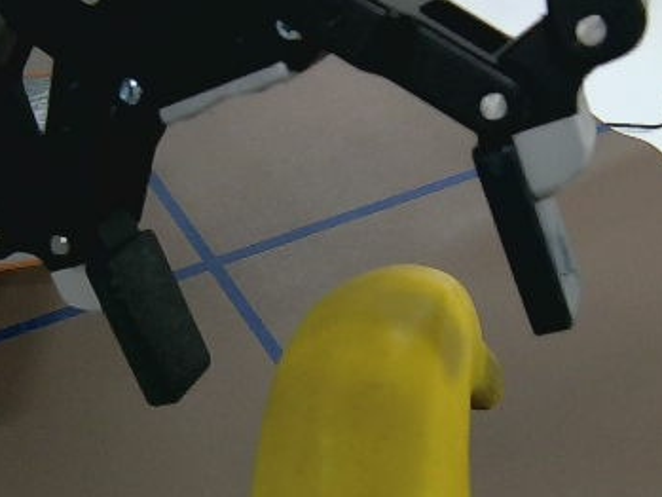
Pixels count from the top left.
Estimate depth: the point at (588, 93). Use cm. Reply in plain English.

The point at (588, 93) is at a depth of 104.2 cm.

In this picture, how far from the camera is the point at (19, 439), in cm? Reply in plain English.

The z-distance from the camera to the point at (19, 439) is 50.3 cm.

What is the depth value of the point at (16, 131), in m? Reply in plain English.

From where the picture was taken, the point at (16, 131) is about 0.187 m away.

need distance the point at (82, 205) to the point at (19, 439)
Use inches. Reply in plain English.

Going straight from the point at (82, 205) to the point at (19, 439) covers 14.1 in.

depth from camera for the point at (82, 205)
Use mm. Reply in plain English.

In camera coordinates, the point at (82, 205) has a depth of 192 mm.

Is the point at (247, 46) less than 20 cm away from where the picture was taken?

yes

